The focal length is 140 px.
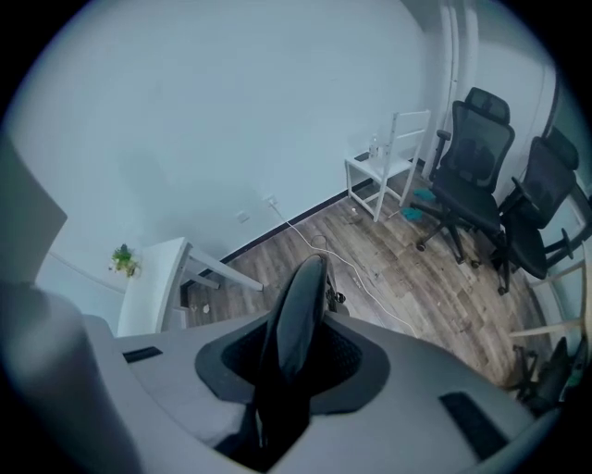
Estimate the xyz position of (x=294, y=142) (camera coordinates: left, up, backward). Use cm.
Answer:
(1.5, 64.9, -80.6)

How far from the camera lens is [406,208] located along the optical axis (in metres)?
1.096

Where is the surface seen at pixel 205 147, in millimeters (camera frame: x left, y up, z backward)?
(513, 524, -617)

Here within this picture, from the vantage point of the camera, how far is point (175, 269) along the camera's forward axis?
45.0 centimetres

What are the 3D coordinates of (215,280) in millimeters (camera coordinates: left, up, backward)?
(845, -410, -1313)

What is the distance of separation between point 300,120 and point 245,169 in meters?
0.468

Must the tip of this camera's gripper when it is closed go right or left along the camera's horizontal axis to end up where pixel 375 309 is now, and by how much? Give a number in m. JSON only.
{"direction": "right", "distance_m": 0.544}

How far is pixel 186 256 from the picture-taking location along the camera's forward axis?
0.523 metres

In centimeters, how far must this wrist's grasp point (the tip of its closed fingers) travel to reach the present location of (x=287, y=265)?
109.2

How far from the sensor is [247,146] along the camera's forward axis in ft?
2.358

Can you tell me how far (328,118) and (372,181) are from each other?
89.9 cm

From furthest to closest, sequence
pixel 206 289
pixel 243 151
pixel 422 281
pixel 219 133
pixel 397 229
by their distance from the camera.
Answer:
pixel 206 289 → pixel 397 229 → pixel 422 281 → pixel 243 151 → pixel 219 133

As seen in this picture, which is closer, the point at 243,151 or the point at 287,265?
the point at 243,151

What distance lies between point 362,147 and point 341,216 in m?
0.648

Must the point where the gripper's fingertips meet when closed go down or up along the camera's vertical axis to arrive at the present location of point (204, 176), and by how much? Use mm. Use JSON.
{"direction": "up", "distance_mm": 454}

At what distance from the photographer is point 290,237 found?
1.318 meters

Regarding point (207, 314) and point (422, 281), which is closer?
point (422, 281)

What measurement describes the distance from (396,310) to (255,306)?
1.064 metres

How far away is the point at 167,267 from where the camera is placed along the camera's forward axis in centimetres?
44.9

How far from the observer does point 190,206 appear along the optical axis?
81.8 cm

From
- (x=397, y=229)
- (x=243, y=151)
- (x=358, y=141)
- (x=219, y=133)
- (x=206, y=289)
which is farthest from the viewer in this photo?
(x=206, y=289)

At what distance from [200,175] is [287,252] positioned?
0.894 metres

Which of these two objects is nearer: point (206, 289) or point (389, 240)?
point (389, 240)

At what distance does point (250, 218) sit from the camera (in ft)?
3.687

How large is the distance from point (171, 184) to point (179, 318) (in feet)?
4.314

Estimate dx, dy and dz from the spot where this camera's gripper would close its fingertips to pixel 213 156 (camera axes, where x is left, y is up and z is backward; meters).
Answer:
(0.484, 0.545, -0.568)

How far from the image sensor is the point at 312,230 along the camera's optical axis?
4.251ft
